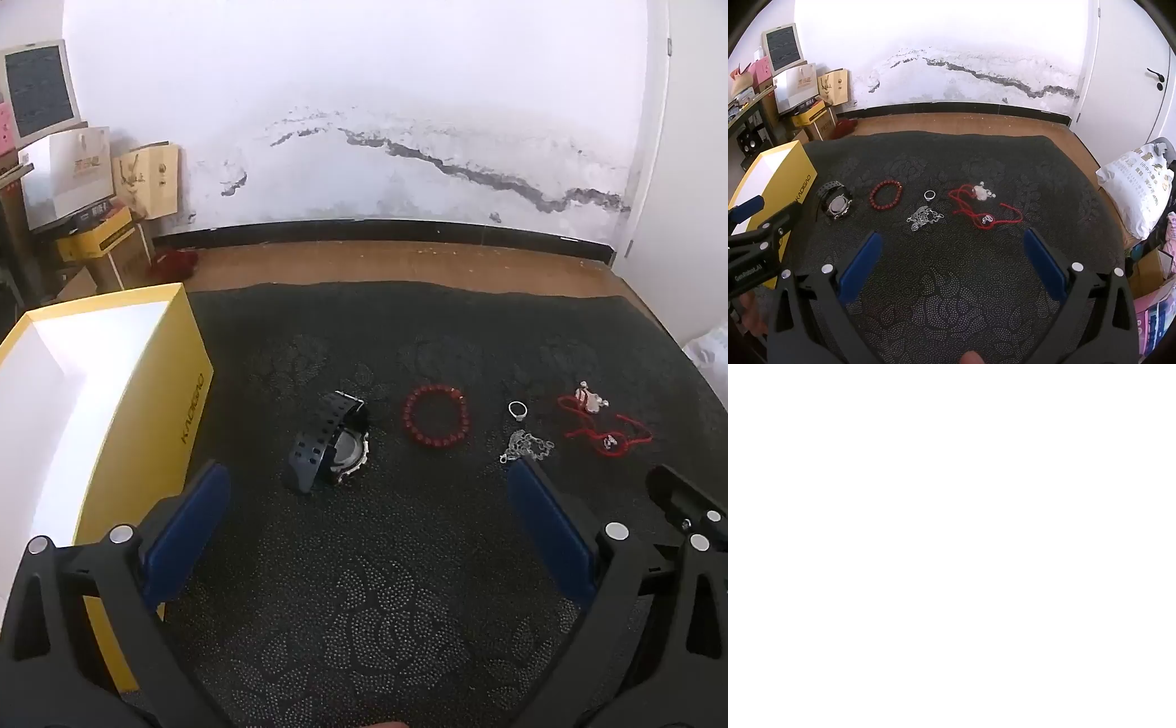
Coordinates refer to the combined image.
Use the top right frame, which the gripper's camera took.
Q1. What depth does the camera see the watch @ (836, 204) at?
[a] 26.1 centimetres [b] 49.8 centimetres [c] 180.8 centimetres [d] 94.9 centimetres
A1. a

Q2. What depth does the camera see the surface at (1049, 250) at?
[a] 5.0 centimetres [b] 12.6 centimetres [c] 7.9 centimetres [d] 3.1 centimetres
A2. c

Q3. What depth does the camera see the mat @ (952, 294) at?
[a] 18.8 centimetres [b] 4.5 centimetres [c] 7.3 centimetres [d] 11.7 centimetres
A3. a

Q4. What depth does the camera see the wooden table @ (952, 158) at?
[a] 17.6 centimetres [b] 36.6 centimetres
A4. b

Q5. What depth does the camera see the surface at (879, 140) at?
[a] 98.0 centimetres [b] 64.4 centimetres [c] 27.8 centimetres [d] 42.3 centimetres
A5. d

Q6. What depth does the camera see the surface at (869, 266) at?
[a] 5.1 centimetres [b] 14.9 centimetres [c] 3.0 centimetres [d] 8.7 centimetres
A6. d

